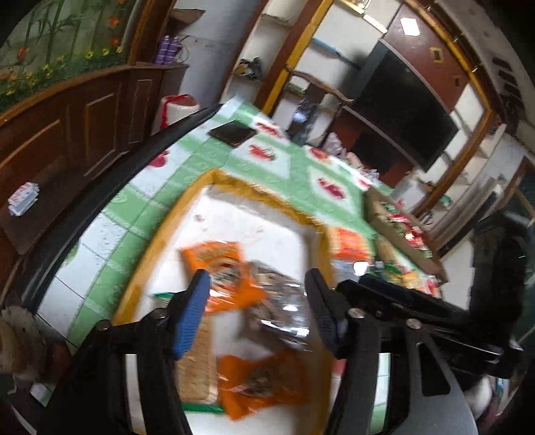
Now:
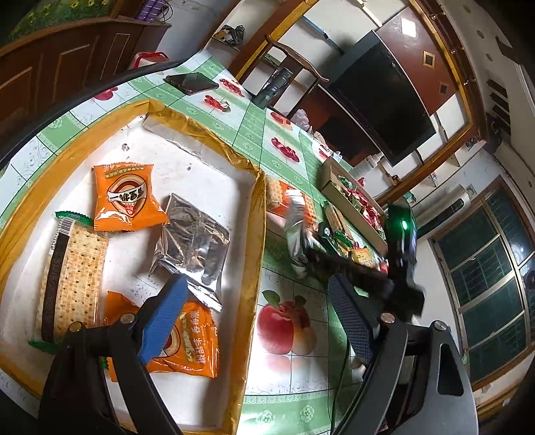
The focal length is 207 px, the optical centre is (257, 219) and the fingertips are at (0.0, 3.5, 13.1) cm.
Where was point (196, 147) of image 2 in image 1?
[263, 210]
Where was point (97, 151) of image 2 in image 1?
[178, 231]
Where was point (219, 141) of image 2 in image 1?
[284, 204]
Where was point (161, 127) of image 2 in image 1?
[228, 195]
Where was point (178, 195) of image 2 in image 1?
[259, 262]
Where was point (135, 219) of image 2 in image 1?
[239, 298]
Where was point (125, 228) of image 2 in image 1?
[229, 304]
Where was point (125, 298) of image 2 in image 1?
[240, 359]
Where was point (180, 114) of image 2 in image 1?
[245, 182]
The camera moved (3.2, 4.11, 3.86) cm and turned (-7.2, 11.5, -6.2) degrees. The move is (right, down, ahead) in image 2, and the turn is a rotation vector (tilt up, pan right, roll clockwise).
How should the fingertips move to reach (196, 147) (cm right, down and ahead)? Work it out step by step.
Match in image 1: (263, 210)
Lens distortion: too large to triangulate
Estimated depth ≈ 24.7 cm
Right of the camera ≈ -7.8 cm
Down from the camera ≈ -9.3 cm
From the fingertips = (right, down, depth) - fingertips = (-7.8, -9.3, 24.7) - (0.0, 3.5, 13.1) = (-7.8, -12.8, 11.6) cm
Is that point where the fingertips would close? no
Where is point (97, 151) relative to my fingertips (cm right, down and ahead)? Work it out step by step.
Match in image 1: (178, 231)
Lens distortion: too large to triangulate
Estimated depth ≈ 14.7 cm
Right of the camera ≈ -15.5 cm
Down from the camera ≈ -6.6 cm
From the fingertips = (right, down, depth) - fingertips = (-15.5, -6.6, 14.7) - (0.0, 3.5, 13.1) = (-15.5, -10.1, 1.6) cm
Is that point where the fingertips would close? no
